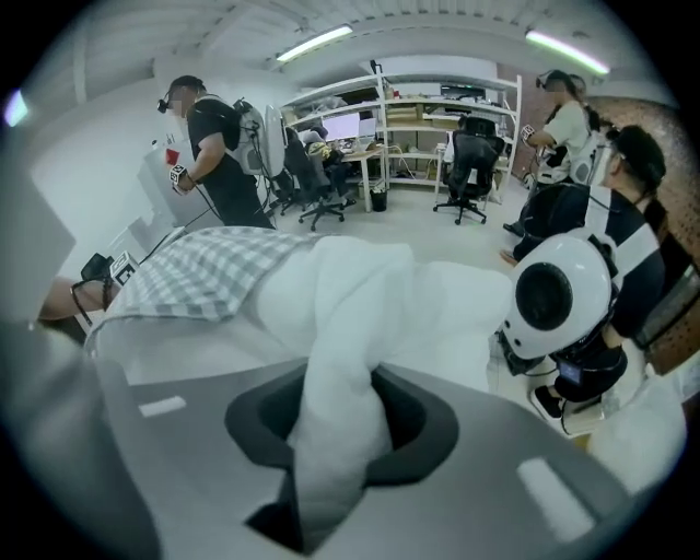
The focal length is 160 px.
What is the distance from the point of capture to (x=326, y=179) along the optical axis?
1.64 m

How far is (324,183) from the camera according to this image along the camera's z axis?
5.396 ft

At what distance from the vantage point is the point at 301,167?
4.872 ft

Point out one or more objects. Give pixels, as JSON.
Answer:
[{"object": "pillow", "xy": [334, 373]}, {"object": "checked case", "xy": [209, 268]}]
